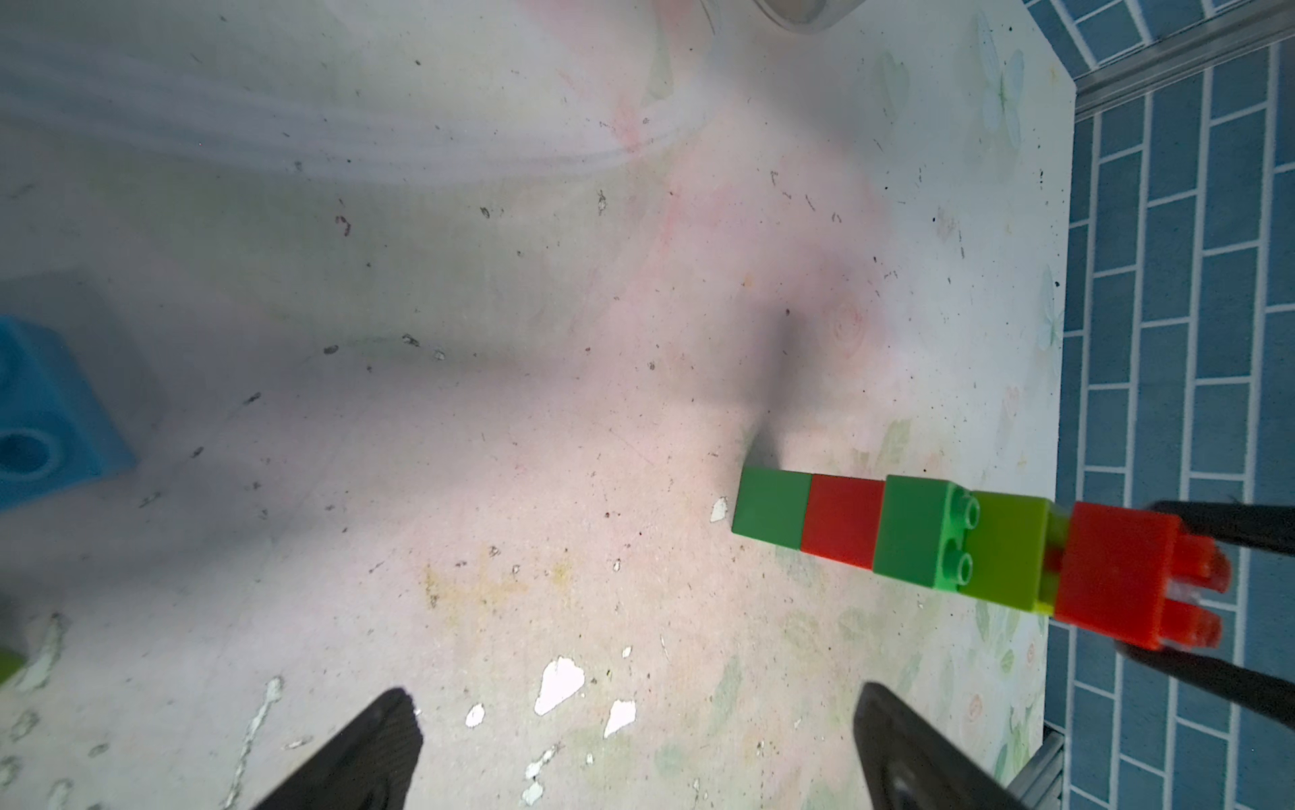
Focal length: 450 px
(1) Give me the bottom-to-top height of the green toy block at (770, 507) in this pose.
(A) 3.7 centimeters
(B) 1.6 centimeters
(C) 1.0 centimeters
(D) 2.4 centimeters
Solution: (A)
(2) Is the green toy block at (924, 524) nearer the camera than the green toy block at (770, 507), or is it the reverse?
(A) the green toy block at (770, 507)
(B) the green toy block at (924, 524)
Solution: (B)
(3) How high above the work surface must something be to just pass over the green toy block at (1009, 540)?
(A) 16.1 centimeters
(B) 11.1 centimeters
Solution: (B)
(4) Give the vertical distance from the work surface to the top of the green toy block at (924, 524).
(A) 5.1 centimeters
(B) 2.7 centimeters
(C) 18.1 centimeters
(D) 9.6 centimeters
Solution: (D)
